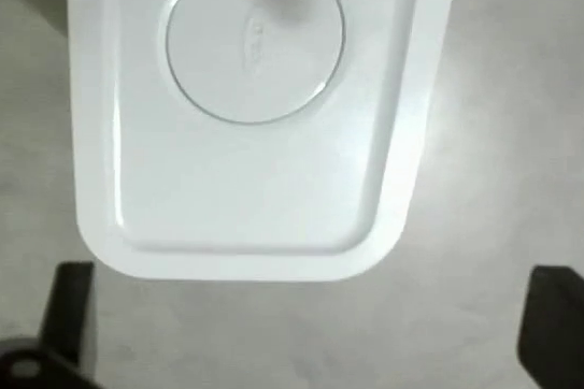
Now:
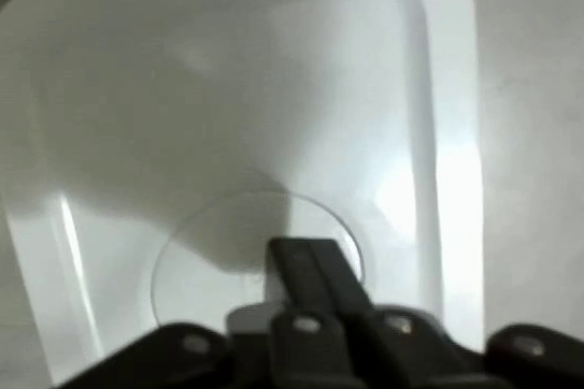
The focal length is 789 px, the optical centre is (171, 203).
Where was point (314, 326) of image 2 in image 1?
on the gripper
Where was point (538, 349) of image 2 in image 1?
on the gripper
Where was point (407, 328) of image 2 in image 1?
on the gripper
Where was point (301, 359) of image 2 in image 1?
on the gripper
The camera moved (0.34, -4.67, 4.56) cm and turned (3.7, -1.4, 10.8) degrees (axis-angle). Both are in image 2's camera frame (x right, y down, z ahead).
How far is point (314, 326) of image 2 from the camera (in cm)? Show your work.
In image 1: it moves with the camera, so can't triangulate
Depth by eye ≈ 12.7 cm
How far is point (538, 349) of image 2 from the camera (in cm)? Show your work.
In image 1: it moves with the camera, so can't triangulate
Depth by eye ≈ 11.9 cm
